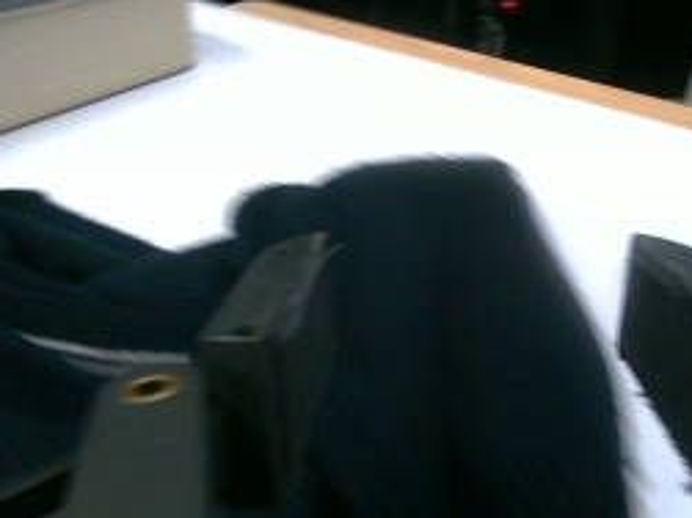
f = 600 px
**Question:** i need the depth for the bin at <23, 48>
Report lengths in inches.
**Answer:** Maybe 16.2 in.

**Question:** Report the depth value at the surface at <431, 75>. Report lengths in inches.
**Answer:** The surface at <431, 75> sits about 19.9 in away.

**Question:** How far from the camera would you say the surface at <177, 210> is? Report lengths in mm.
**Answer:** It's roughly 349 mm from the lens.

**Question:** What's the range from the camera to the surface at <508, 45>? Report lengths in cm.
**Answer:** About 203.7 cm from the camera.

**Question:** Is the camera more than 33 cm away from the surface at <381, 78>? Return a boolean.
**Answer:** true

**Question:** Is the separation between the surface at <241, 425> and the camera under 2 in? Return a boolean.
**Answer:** false

